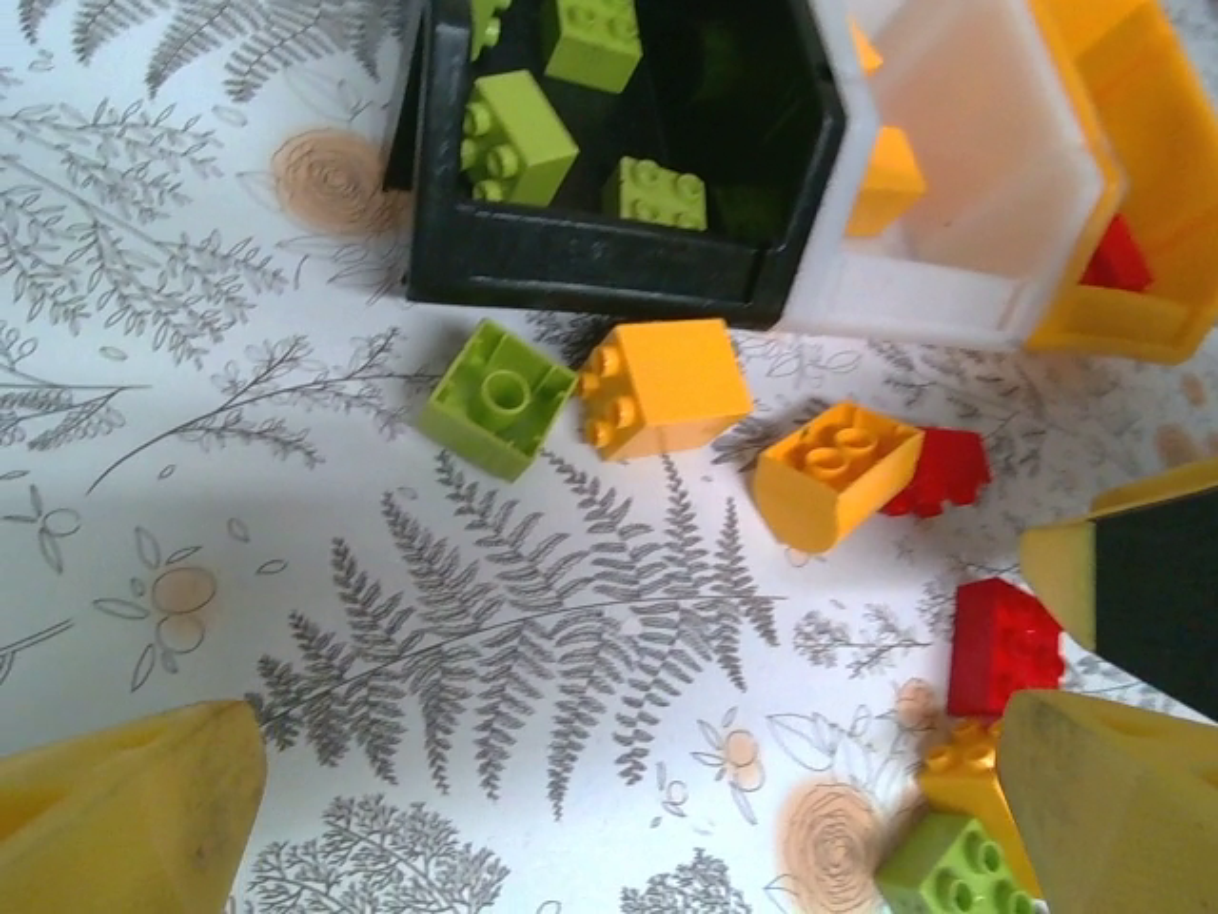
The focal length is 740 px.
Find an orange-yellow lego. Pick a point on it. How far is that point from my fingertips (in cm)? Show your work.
Where the fingertips would meet: at (629, 729), depth ≈ 9.4 cm
Orange-yellow lego: at (663, 385), depth ≈ 21.3 cm
Forward = object depth − fingertip depth = 21.3 − 9.4 = 11.9 cm
Right of the fingertips ≈ 1.2 cm
Down from the fingertips ≈ -5.5 cm
Total distance = √(forward² + right² + down²) = √(11.9² + 1.2² + (-5.5)²) = 13.2 cm
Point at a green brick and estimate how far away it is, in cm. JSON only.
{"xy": [952, 867], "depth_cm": 21.2}
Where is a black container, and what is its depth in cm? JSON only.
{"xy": [590, 267], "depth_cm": 21.1}
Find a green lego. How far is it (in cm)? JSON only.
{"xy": [499, 395], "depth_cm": 21.0}
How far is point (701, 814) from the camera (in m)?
0.21
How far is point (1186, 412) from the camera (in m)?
0.39
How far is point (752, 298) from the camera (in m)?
0.23
